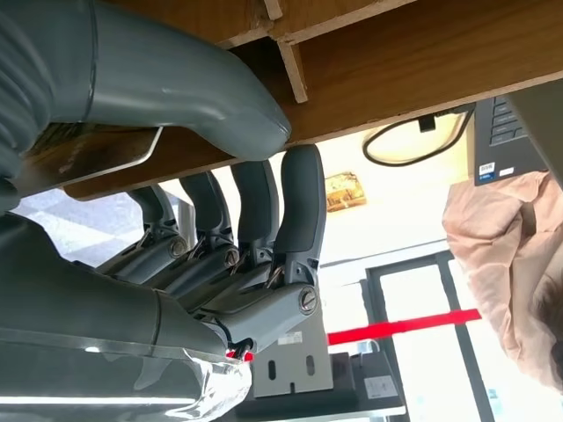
Question: distance camera the ID card located at (345, 189)
a: 18.5 inches b: 4.0 inches c: 8.6 inches d: 1.8 inches
Answer: a

Question: Estimate the distance that separates the spot at (433, 301) and the tray located at (450, 53).
a: 36.5 inches b: 70.4 inches c: 135.8 inches
Answer: c

Question: Which one is farther, camera-wise: the tray located at (450, 53) or the spot at (464, 158)?
a: the tray located at (450, 53) b: the spot at (464, 158)
Answer: b

Question: Depth to the spot at (433, 301), please.
a: 127.1 inches b: 223.6 inches
Answer: a

Question: How far does the spot at (464, 158) sit from the ID card located at (345, 189)?
a: 3.1 inches b: 1.8 inches c: 1.0 inches d: 5.5 inches
Answer: d

Question: Measured from the camera, is the spot at (562, 245) farther than the spot at (325, 41)?
a: Yes b: No
Answer: a

